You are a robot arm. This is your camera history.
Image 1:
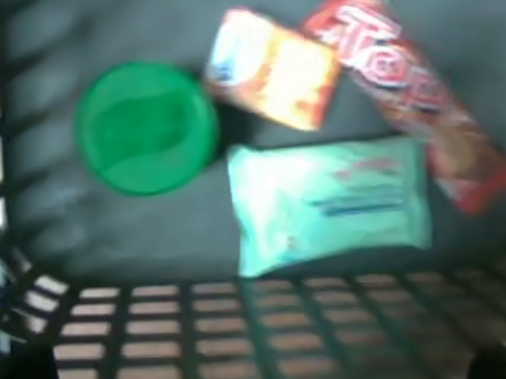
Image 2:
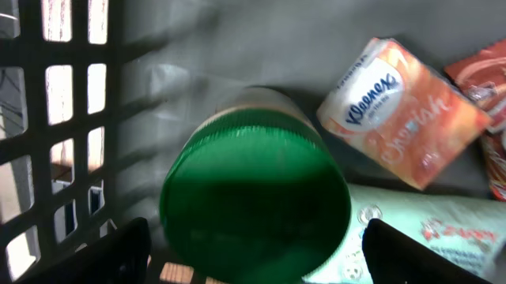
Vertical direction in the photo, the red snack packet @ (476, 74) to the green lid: down.
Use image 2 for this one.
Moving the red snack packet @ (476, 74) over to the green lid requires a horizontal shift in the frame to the left.
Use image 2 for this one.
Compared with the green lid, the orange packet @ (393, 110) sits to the right in the photo.
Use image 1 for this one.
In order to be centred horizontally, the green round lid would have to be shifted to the right.
